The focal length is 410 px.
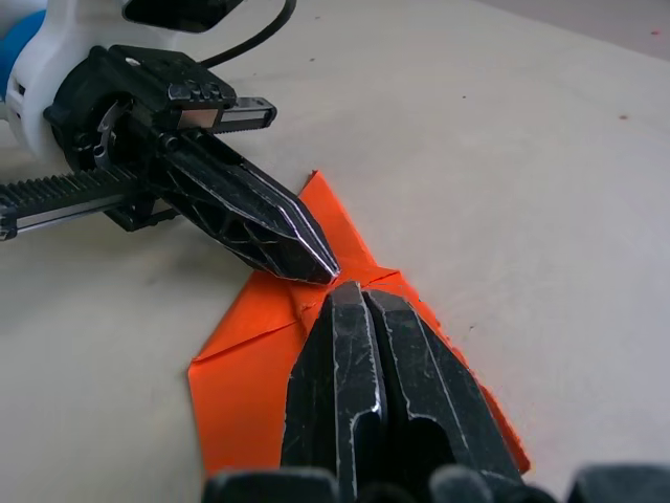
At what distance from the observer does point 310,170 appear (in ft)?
0.58

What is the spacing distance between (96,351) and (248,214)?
0.07 metres

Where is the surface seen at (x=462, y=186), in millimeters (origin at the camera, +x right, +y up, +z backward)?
(49, 24, -158)

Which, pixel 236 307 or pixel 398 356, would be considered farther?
pixel 236 307

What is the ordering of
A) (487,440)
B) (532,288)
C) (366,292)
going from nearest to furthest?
(487,440), (366,292), (532,288)

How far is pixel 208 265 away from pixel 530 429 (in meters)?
0.12

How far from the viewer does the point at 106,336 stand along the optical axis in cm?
14.0

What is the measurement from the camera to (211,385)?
0.406ft

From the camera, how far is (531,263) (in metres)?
0.13

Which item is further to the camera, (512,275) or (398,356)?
(512,275)

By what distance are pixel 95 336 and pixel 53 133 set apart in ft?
0.23

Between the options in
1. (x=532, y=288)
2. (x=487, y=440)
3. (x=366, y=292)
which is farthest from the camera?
(x=532, y=288)

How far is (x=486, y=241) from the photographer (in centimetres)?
14.0

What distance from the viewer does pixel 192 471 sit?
0.11 metres

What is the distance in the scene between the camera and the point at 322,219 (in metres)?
0.16

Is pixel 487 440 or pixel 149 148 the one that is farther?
pixel 149 148

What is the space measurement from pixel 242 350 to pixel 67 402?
0.180 ft

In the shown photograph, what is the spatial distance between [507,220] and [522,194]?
1.5cm

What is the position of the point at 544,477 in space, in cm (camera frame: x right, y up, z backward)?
(4.8, -5.2, -9.3)

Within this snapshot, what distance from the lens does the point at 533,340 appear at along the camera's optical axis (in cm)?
11.6

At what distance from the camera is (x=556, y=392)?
106mm

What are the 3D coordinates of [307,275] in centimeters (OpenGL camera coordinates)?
(-0.9, -0.9, -13.5)

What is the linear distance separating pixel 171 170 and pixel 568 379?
131 mm
